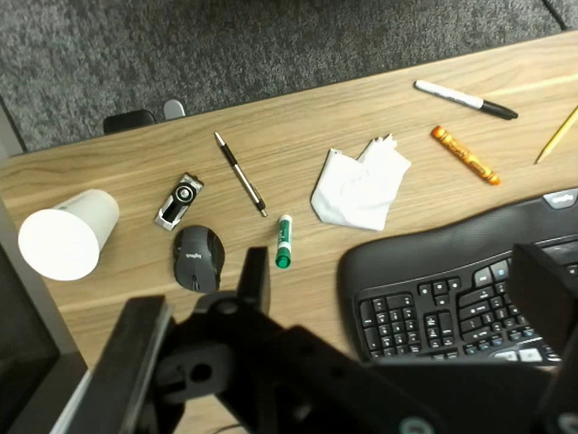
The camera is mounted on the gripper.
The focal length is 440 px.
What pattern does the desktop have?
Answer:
Wood grain
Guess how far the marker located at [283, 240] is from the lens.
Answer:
563 millimetres
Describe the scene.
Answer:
A wooden desk is seen from above, with a black keyboard, a mouse, a white cup, a crumpled white cloth or tissue and several writing tools spread across it. Grey carpet is visible beyond the desk edge. Dark gripper parts block some of the view at the bottom.
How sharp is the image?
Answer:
The image is slightly soft, but the objects on the desk are still easy to recognize.
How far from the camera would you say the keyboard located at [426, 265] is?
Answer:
610 millimetres
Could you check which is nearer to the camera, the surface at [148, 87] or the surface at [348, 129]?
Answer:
the surface at [348, 129]
